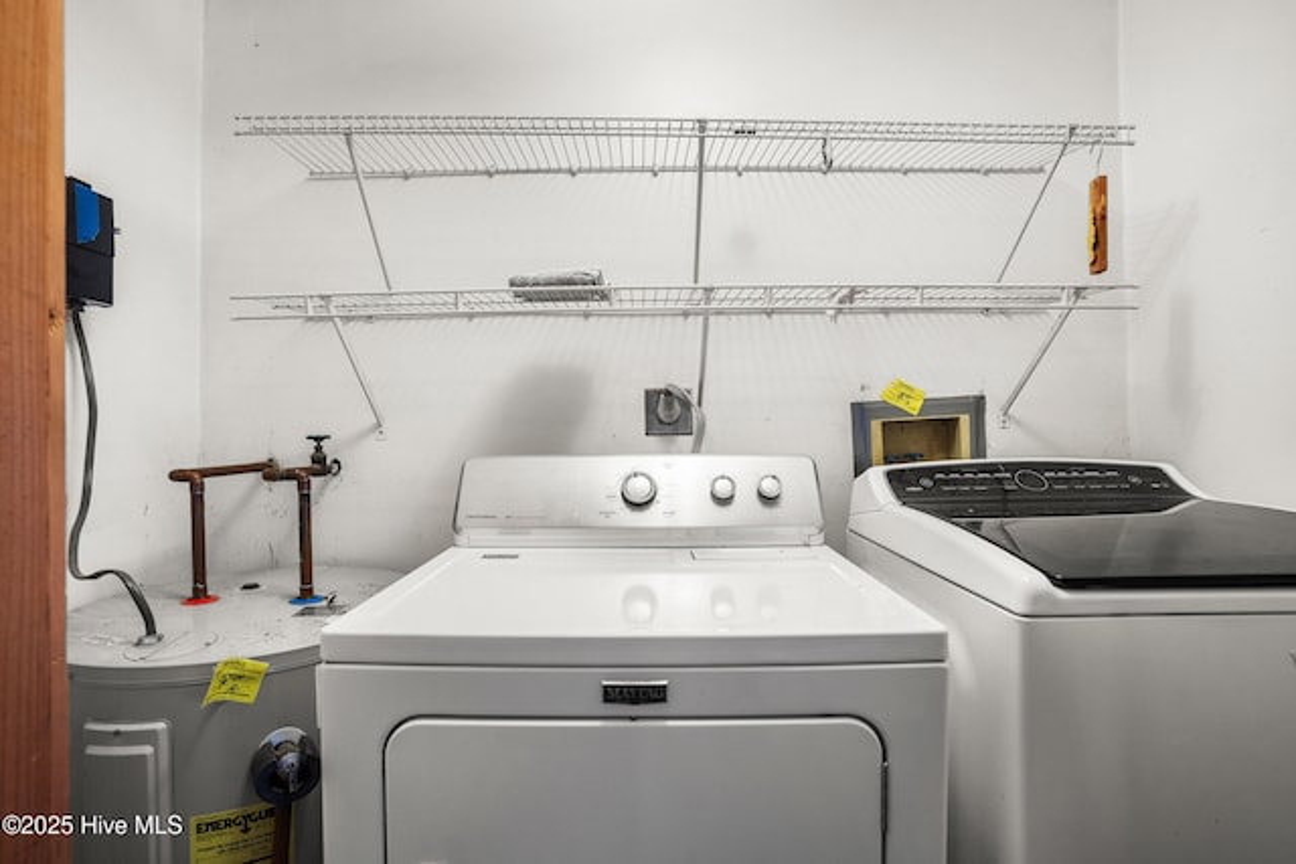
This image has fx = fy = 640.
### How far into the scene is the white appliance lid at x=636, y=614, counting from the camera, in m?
0.714 m

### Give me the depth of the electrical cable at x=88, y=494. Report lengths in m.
0.954 m

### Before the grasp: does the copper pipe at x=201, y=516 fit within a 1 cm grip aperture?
nope

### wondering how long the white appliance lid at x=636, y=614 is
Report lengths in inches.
26.6 in

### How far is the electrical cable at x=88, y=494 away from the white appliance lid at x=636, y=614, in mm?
862 mm

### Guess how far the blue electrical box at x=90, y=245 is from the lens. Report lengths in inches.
38.0 in

